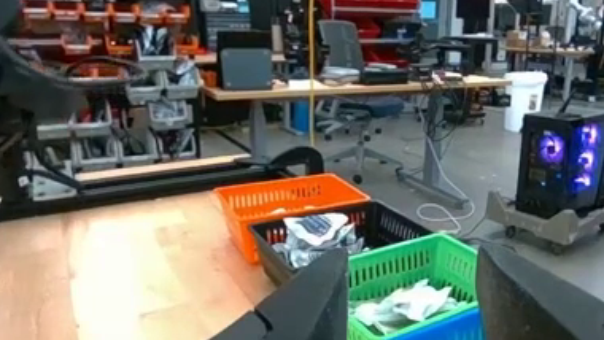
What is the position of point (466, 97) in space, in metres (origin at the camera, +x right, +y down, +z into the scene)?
(1.035, -0.454, 3.143)

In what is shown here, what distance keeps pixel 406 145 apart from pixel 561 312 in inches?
145.15

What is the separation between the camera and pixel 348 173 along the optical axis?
3.145 metres

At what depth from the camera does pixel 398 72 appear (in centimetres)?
264.5

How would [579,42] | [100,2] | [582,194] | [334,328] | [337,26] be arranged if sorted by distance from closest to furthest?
1. [334,328]
2. [100,2]
3. [582,194]
4. [337,26]
5. [579,42]

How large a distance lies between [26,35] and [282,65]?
1.325 metres

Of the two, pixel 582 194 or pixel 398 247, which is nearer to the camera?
pixel 398 247

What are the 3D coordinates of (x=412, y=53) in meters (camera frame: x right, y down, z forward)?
(0.675, -0.709, 3.080)

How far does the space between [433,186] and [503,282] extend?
289.3 cm

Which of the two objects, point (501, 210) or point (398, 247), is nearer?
point (398, 247)

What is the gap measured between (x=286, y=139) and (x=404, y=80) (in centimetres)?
135.4

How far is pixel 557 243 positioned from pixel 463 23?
2.880m

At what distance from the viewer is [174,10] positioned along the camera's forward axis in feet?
7.007

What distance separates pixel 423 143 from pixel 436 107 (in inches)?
33.34

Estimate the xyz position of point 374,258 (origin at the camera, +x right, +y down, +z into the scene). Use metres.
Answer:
(0.063, 0.076, 0.439)

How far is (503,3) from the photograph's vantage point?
4.642 m

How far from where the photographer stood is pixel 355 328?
1.155 feet

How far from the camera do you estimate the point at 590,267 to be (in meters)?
2.036

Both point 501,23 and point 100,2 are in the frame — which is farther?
point 501,23

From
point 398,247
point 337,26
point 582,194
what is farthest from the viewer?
point 337,26

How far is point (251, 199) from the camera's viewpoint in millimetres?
628

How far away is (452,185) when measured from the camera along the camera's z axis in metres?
2.901

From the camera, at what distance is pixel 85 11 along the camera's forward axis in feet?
6.613
